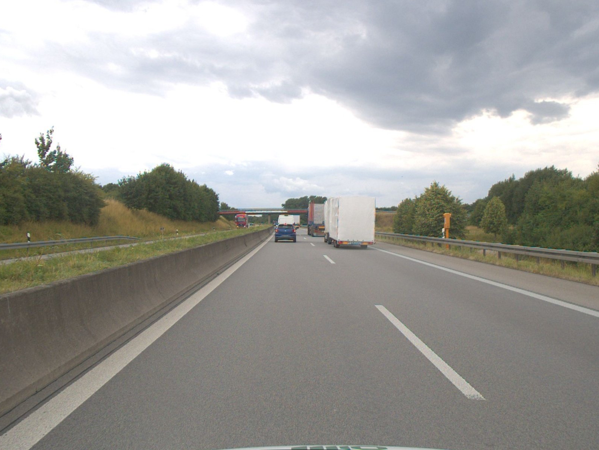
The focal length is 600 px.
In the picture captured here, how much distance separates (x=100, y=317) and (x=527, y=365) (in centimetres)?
516

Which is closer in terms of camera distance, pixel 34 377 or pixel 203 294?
pixel 34 377

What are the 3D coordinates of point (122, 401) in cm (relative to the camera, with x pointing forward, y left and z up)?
(522, 152, -144)

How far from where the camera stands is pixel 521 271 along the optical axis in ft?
65.7

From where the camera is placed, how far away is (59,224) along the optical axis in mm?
57768

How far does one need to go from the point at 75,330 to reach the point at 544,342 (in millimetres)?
5871

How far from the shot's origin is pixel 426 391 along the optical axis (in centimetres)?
558

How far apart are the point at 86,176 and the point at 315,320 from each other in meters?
64.2

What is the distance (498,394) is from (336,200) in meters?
32.6

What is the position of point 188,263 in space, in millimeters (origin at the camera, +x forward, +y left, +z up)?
(14672, 2683, -892)

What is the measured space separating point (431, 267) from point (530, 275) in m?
4.13

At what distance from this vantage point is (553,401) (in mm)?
5290

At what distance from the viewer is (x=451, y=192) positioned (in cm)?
7363

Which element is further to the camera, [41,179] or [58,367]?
[41,179]

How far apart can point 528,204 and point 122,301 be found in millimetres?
59915

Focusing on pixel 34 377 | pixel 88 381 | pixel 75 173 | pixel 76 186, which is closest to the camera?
pixel 34 377

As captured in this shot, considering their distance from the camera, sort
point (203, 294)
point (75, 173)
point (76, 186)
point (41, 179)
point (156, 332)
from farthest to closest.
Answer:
point (75, 173) → point (76, 186) → point (41, 179) → point (203, 294) → point (156, 332)

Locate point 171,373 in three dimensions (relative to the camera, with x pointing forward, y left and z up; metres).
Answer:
(6.18, 1.30, -1.44)

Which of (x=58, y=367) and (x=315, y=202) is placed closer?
(x=58, y=367)

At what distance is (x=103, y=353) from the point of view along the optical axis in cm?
713

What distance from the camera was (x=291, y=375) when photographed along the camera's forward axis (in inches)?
247

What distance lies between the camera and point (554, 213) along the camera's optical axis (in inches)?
2491

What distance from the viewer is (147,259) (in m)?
11.3
